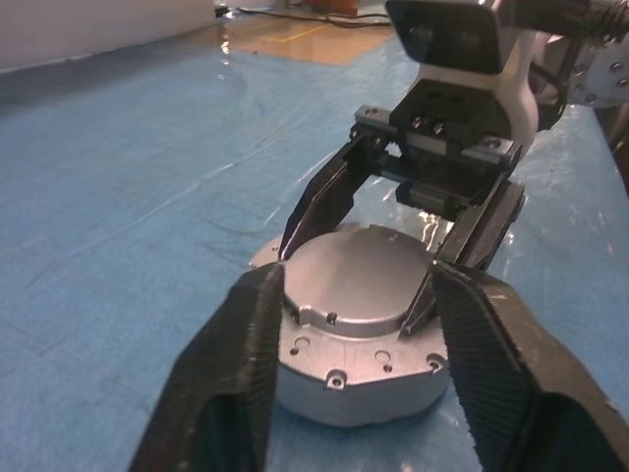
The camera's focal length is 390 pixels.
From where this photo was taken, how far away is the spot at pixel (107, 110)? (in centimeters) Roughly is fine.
Approx. 43 centimeters

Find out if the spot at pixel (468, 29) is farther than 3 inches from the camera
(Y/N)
Y

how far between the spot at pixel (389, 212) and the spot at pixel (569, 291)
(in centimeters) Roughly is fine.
Approx. 12 centimeters

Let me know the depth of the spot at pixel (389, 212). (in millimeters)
Approx. 270 millimeters

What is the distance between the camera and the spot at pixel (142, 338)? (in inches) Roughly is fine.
Approx. 7 inches

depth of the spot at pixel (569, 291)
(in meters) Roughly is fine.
Approx. 0.21 meters

